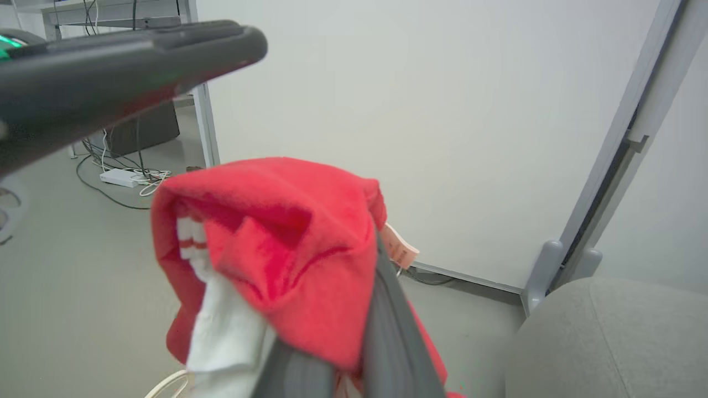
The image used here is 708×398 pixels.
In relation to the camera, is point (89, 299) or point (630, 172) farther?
point (89, 299)

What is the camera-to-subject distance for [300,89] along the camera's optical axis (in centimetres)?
67.7

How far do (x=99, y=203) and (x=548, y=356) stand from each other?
5.144 feet

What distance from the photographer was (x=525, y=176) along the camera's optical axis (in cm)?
58.0

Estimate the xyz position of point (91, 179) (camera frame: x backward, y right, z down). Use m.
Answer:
(-1.319, -1.307, -0.095)

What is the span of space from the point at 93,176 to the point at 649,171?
2095mm

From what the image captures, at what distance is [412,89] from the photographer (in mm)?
586

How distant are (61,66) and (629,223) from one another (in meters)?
0.821

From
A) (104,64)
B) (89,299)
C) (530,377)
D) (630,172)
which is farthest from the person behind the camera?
(89,299)

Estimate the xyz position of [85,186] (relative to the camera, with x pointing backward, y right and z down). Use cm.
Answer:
(-125.9, -128.0, -5.8)

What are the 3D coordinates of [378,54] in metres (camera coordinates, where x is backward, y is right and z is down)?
(-0.580, 0.060, -0.311)

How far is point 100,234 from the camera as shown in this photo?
0.943 m

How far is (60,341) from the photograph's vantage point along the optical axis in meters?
0.587

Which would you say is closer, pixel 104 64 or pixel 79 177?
pixel 104 64

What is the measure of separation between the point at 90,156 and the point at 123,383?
1672 millimetres

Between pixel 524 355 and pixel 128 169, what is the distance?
1.865 meters

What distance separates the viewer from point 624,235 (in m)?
0.556

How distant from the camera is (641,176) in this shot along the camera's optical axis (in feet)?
1.646

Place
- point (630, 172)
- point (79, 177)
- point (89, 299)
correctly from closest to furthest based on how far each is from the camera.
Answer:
1. point (630, 172)
2. point (89, 299)
3. point (79, 177)

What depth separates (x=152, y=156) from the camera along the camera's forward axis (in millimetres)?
1724

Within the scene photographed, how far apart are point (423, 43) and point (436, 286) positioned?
0.643 metres

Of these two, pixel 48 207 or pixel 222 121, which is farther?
pixel 48 207

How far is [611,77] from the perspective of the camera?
45.8cm
